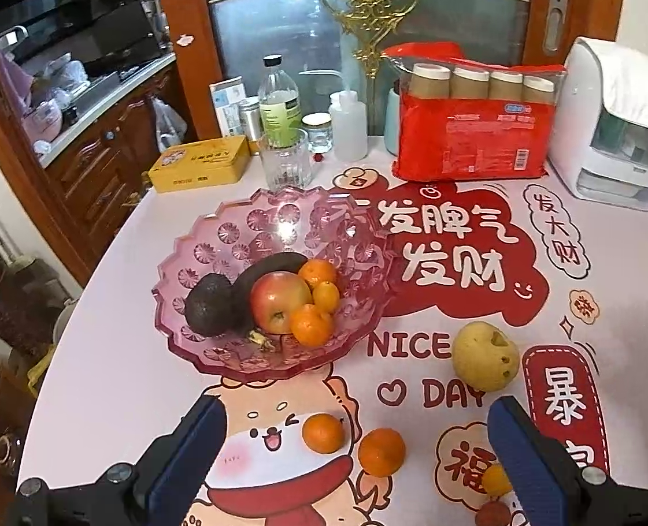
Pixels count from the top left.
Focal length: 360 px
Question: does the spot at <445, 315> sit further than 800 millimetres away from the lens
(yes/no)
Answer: No.

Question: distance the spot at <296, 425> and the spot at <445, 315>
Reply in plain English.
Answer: The spot at <445, 315> lies at a distance from the spot at <296, 425> of about 209 millimetres.

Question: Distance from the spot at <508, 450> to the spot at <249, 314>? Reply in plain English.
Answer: The actual distance between the spot at <249, 314> and the spot at <508, 450> is close to 326 millimetres.

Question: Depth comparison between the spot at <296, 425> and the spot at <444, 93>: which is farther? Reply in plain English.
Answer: In this photo, of the spot at <296, 425> and the spot at <444, 93>, the more distant one is the spot at <444, 93>.

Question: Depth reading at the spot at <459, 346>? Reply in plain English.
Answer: From the viewpoint of this photo, the spot at <459, 346> is 319 millimetres away.

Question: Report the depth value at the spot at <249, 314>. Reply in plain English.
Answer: In camera coordinates, the spot at <249, 314> has a depth of 381 millimetres.

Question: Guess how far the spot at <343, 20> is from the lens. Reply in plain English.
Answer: The distance between the lens and the spot at <343, 20> is 564 millimetres.

